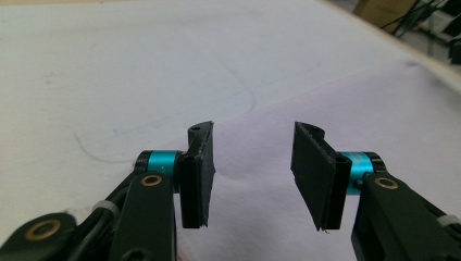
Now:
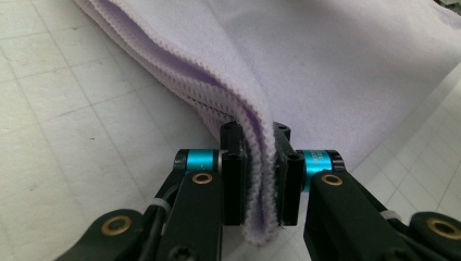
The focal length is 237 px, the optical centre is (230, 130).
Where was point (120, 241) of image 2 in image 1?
on the gripper
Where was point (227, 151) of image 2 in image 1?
on the gripper
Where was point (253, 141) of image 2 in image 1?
moved
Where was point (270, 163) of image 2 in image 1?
moved
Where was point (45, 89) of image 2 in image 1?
out of view
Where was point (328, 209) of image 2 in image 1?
on the gripper
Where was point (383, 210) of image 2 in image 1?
on the gripper
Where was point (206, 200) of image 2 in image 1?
on the gripper
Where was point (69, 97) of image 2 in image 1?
out of view
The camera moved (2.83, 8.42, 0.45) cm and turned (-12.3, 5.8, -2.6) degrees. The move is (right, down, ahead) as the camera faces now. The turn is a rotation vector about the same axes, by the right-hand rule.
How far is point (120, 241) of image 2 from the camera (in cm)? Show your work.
In image 1: it moves with the camera, so can't triangulate
Depth ≈ 5.0 cm
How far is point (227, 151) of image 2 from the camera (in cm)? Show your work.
In image 1: it moves with the camera, so can't triangulate
Depth ≈ 7.8 cm
